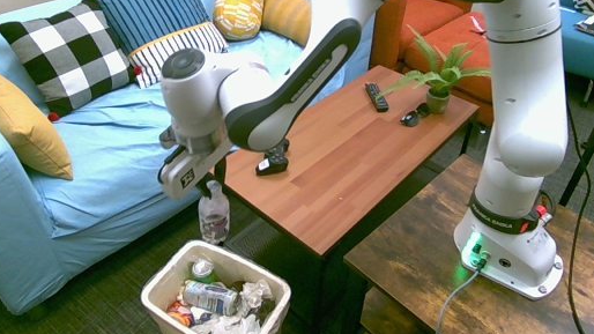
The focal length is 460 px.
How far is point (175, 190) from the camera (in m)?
0.800
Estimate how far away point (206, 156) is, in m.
0.839
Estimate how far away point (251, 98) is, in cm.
68.4
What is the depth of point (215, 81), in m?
0.719
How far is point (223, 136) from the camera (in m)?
0.811
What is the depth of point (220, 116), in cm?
77.6
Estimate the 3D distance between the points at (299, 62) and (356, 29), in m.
0.093
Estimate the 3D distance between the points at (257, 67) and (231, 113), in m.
0.096
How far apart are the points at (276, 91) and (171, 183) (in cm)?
26.9
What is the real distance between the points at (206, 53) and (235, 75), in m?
0.056
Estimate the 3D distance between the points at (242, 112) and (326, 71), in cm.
13.7
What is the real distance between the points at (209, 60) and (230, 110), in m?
0.083
